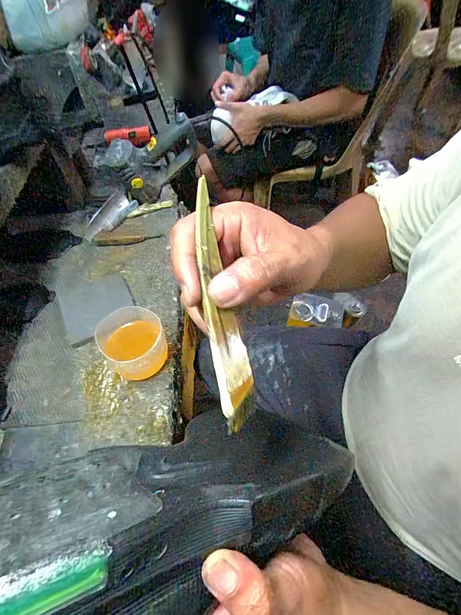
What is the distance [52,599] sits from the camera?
12.1 centimetres

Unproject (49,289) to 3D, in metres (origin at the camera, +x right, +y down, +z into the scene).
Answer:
(-0.349, -0.034, 0.562)

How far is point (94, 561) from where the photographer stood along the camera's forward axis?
129mm

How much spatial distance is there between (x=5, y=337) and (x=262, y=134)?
846 millimetres

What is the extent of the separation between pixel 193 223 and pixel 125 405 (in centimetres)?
35.6

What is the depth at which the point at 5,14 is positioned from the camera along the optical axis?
1.425ft

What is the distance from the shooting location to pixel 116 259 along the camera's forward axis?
0.601m

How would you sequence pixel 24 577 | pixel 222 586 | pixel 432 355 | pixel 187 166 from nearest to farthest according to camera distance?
pixel 24 577, pixel 222 586, pixel 432 355, pixel 187 166

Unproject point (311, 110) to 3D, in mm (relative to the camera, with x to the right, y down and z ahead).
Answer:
(229, -568, 878)

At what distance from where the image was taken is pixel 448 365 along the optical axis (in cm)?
24.4

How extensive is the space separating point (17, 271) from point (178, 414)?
398mm

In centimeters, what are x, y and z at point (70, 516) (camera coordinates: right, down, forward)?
(-8.0, 10.4, 14.6)

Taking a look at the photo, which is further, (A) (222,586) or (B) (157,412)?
(B) (157,412)

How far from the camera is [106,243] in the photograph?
2.050 feet

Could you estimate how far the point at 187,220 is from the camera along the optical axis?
6.99 inches

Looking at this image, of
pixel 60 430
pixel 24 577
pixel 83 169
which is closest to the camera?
pixel 24 577

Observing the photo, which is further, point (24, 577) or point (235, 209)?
point (235, 209)

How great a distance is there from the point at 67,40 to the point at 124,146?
179 mm

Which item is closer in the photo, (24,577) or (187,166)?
(24,577)

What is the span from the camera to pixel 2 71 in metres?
0.486

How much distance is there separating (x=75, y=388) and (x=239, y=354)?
0.391 m

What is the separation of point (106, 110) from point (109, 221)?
288mm

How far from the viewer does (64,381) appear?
0.465m
